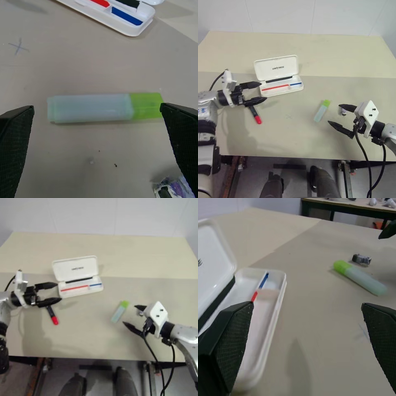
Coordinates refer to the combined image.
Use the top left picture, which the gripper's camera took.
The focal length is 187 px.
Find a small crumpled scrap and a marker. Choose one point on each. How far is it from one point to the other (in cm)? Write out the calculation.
Small crumpled scrap: at (173, 194), depth ≈ 12.5 cm
Marker: at (102, 108), depth ≈ 16.6 cm
Gap in the image plane ≈ 7.2 cm
Depth gap = 16.6 - 12.5 = 4.1 cm
Total distance = √(gap in the image plane² + depth gap²) = √(7.2² + 4.1²) = 8.3 cm
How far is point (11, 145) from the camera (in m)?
0.07
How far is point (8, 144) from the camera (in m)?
0.07
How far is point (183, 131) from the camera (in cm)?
8.0
